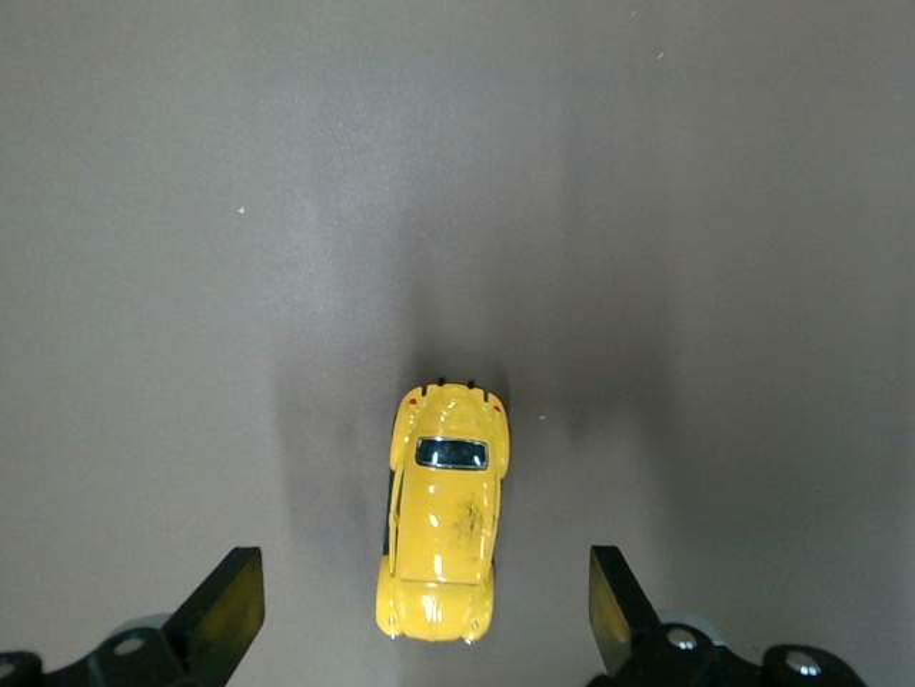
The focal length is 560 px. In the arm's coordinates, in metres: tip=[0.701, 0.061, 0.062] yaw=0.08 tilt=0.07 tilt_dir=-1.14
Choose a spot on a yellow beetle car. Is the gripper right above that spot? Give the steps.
Yellow beetle car: at (449, 442)
Going straight down, the gripper lands at: (430, 514)
Error right in the image ≈ 0.008 m
Error up in the image ≈ 0.023 m
Image right, in the arm's axes = (cos(yaw), sin(yaw)) = (cos(0.08), sin(0.08)) = (0.997, 0.080)
Image up, in the arm's axes = (-sin(yaw), cos(yaw)) = (-0.080, 0.997)
Move = error right * image right + error up * image up = 0.008 * (0.997, 0.080) + 0.023 * (-0.080, 0.997) = (0.006, 0.024) m
Target = tip + move = (0.701, 0.061) + (0.006, 0.024) = (0.707, 0.085) m
Distance to move = sqrt(0.006^2 + 0.024^2) = 0.025 m
Lined up (within 0.02 m)? 0.025 >= 0.02, so no
